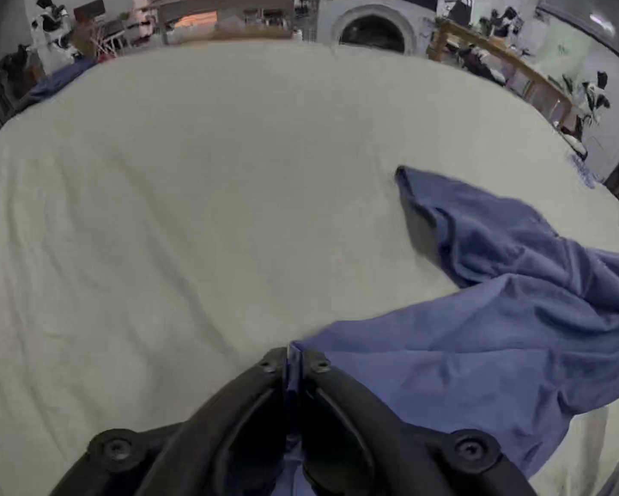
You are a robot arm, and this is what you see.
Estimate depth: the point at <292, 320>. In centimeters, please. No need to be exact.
It's 15 centimeters away.
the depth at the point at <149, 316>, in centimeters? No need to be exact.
Roughly 13 centimeters from the viewpoint.
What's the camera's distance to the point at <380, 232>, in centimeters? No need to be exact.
I'd estimate 19 centimeters.
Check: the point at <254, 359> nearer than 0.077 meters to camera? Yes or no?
No
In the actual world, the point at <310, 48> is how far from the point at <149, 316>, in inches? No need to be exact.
Roughly 25 inches in a straight line.
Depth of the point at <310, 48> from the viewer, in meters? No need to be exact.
0.47 meters or so.
